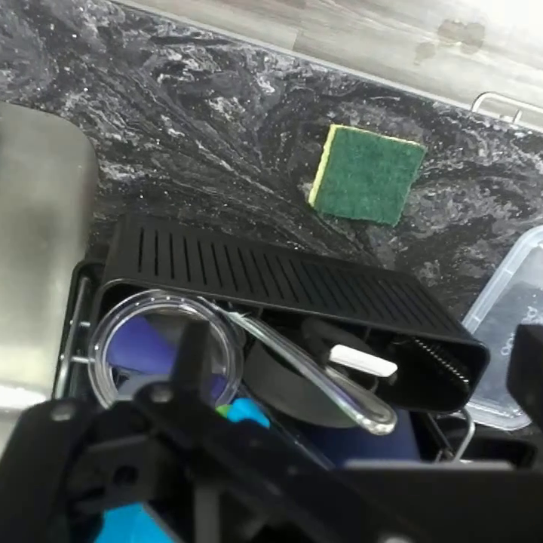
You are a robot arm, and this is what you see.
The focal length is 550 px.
1. If the rough green sponge were picked up and set down at the sink @ (22, 195), which way would it have moved across the image: left or right?
left
2. In the robot's view, is the rough green sponge narrower than 4cm?
no
